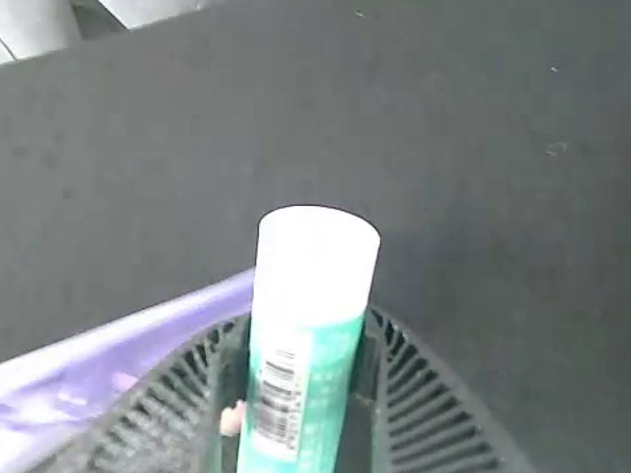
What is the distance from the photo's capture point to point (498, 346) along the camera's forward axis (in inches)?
12.38

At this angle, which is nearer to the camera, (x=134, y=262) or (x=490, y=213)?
(x=490, y=213)

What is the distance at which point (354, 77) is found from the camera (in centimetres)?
39.9

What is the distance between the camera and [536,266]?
1.041 ft

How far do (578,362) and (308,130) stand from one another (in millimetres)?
218

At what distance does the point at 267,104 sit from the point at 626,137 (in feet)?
0.754

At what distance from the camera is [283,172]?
1.329ft

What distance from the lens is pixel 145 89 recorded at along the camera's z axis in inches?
18.99

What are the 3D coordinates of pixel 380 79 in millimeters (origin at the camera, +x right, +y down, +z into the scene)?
(42, -102, 390)

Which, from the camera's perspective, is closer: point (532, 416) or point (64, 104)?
point (532, 416)

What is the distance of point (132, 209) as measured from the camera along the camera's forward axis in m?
0.456

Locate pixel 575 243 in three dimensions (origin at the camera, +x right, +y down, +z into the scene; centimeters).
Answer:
(13.6, 0.4, 31.2)

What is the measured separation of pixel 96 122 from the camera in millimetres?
498

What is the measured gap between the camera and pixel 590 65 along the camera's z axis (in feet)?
1.093

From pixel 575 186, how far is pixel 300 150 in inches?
6.85

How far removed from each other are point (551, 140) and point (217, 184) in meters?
0.223
